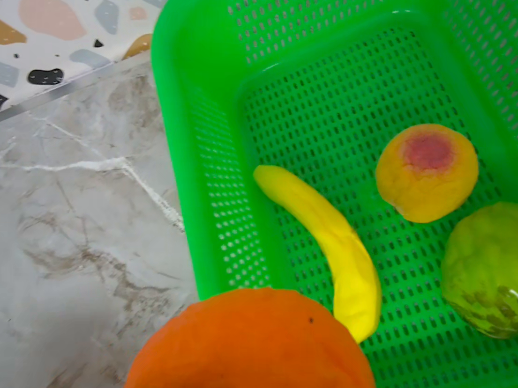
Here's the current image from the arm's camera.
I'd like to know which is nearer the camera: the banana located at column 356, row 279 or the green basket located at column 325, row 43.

banana

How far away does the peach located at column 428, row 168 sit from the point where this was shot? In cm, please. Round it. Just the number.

20

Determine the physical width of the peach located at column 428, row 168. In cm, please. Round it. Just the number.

6

